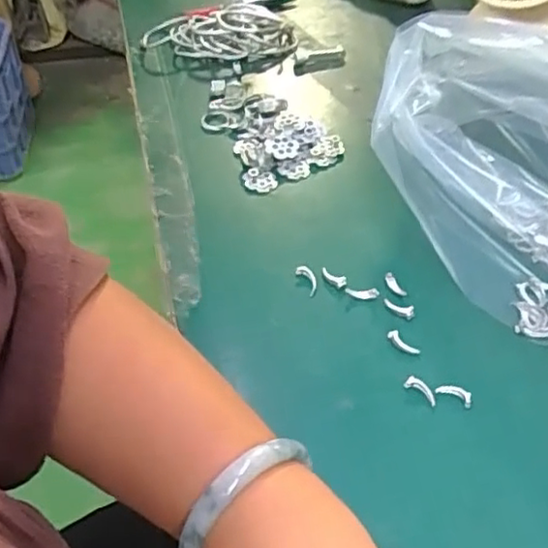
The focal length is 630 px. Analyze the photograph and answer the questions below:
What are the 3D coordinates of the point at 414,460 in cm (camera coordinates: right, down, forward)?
(7.3, 9.7, 33.8)

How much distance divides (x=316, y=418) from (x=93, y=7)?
1759mm

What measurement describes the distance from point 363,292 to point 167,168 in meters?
0.189

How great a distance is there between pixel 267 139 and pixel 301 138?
2.8cm

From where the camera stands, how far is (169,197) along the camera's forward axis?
1.535 ft

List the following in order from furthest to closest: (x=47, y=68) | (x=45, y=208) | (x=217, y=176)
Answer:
(x=47, y=68)
(x=217, y=176)
(x=45, y=208)

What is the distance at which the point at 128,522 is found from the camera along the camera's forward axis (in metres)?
0.550

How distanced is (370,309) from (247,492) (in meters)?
0.186

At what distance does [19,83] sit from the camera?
5.212ft

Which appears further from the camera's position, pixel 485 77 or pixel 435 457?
pixel 485 77

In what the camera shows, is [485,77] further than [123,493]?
Yes

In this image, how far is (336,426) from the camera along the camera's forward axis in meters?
0.348

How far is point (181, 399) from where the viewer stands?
10.42 inches

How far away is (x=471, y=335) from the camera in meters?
0.393

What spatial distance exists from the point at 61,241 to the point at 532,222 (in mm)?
332

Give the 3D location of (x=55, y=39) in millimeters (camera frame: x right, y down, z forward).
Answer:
(-659, -708, 1829)

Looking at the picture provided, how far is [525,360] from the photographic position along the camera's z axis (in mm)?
384

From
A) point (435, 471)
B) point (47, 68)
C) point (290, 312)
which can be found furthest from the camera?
point (47, 68)

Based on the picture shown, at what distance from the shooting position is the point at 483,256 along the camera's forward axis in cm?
43.0

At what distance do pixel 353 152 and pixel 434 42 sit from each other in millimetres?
107

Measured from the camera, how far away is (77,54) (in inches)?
73.07

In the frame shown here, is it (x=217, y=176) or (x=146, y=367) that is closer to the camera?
(x=146, y=367)

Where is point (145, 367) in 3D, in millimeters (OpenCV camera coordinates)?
(-55, 40, 269)
